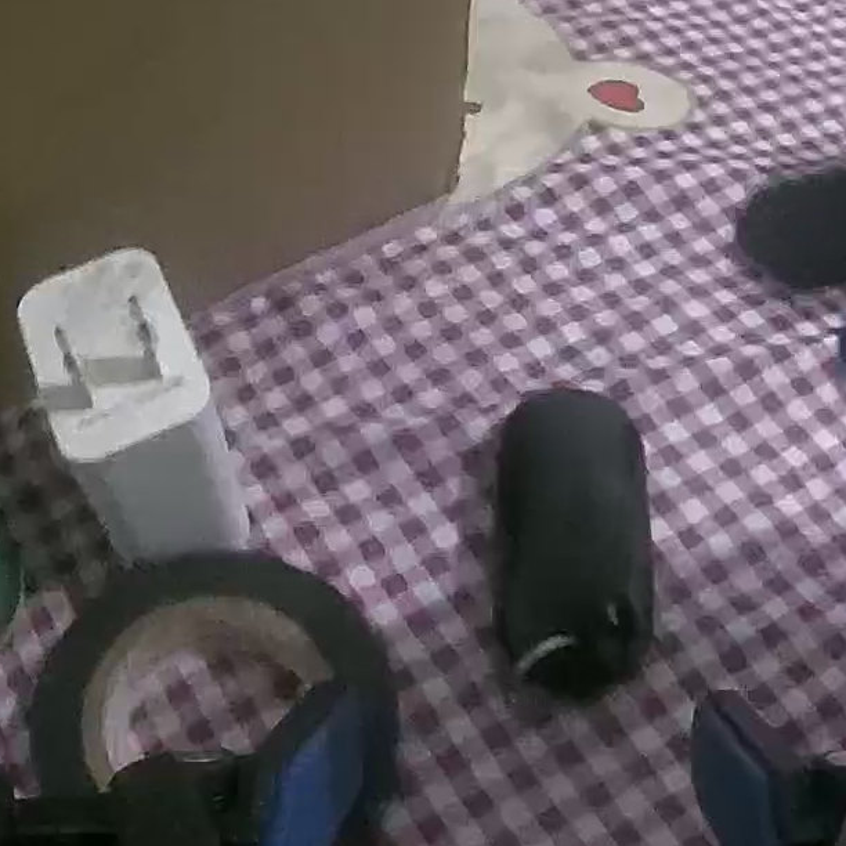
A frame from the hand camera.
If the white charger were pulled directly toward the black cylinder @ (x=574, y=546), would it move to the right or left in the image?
right
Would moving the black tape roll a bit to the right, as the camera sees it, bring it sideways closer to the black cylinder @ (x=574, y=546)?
yes
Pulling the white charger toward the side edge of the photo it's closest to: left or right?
left
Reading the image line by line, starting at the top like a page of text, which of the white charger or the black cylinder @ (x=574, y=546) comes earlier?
the white charger
